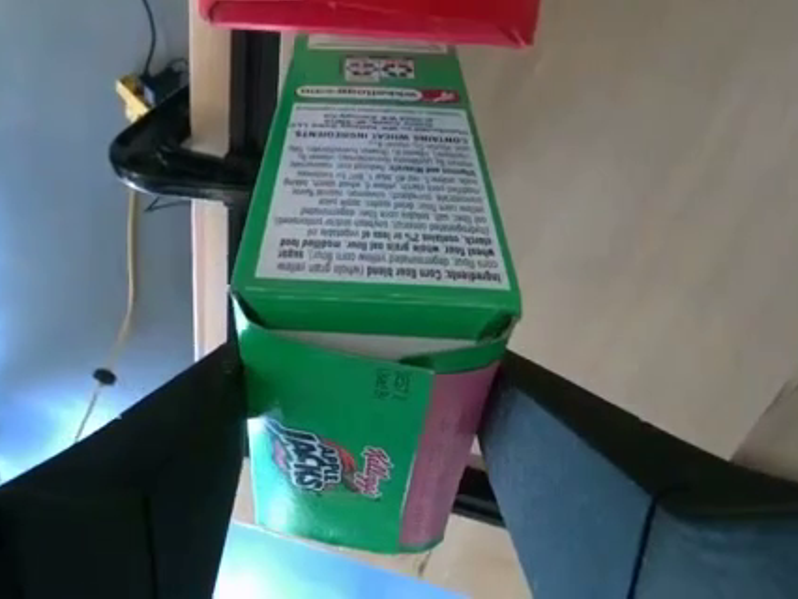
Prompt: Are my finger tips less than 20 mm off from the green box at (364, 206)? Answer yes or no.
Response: no

